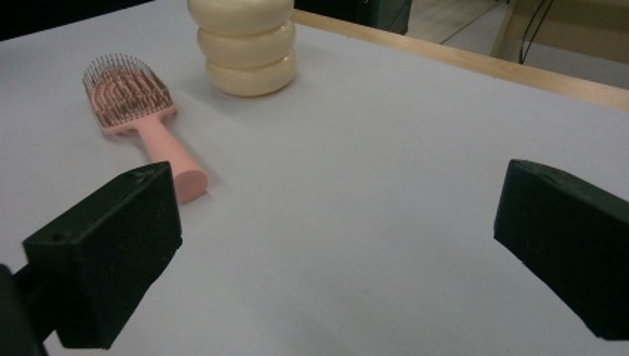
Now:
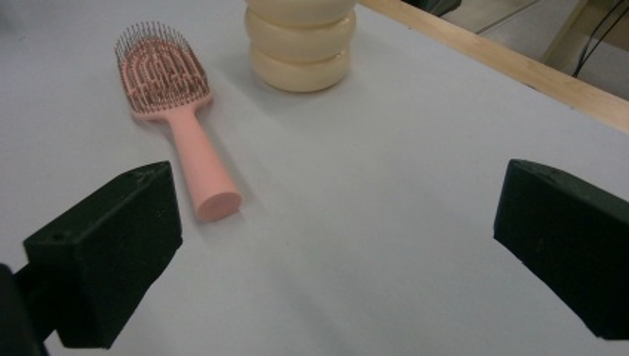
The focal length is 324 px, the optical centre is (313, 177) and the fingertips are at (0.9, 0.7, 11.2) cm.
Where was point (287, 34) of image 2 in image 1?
[235, 44]
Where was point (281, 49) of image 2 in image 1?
[232, 58]
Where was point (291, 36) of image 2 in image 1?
[239, 45]
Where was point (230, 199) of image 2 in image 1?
[197, 180]
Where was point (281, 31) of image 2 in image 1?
[229, 42]
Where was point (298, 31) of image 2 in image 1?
[245, 40]
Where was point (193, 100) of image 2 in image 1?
[158, 110]
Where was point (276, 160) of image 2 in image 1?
[239, 150]
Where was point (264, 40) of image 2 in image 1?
[217, 53]
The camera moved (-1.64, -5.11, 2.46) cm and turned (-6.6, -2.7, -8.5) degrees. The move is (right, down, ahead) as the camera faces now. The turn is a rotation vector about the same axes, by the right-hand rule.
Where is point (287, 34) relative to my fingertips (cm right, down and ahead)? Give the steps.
Same point in image 1: (235, 44)
Lens distortion: small
With the camera's turn undone = (235, 44) rotated by (6.6, 2.7, 8.5) degrees = (271, -10)
Shift in y = -10 − 34 = -44 px
Pixels from centre = -10 − 177 = -187 px
Depth = (focal length × move down − pixels from centre × move ahead) ÷ shift = (324 × (-5.11) − (-187) × 2.46) ÷ (-44) = (-1655.64 − (-460.02)) ÷ (-44) = -1195.62 ÷ (-44) = 27.2 cm
Right of the camera = (x − centre x) × depth ÷ focal length = (287 − 313) × 27.2 ÷ 324 = -2.2 cm
Down from the camera = (y − centre y) × depth ÷ focal length = (34 − 177) × 27.2 ÷ 324 = -12.0 cm
Offset = (right, down, depth) − fingertips = (-2.2, -12.0, 27.2) − (0.9, 0.7, 11.2) = (-3.1, -12.7, 16.0) cm
Between the fingers? no
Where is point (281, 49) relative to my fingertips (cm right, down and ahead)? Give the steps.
Same point in image 1: (232, 58)
Lens distortion: small
With the camera's turn undone = (232, 58) rotated by (6.6, 2.7, 8.5) degrees = (266, 5)
Shift in y = 5 − 49 = -44 px
Pixels from centre = 5 − 177 = -172 px
Depth = (focal length × move down − pixels from centre × move ahead) ÷ shift = (324 × (-5.11) − (-172) × 2.46) ÷ (-44) = (-1655.64 − (-423.12)) ÷ (-44) = -1232.52 ÷ (-44) = 28.0 cm
Right of the camera = (x − centre x) × depth ÷ focal length = (281 − 313) × 28.0 ÷ 324 = -2.8 cm
Down from the camera = (y − centre y) × depth ÷ focal length = (49 − 177) × 28.0 ÷ 324 = -11.1 cm
Offset = (right, down, depth) − fingertips = (-2.8, -11.1, 28.0) − (0.9, 0.7, 11.2) = (-3.7, -11.8, 16.8) cm
Between the fingers? no
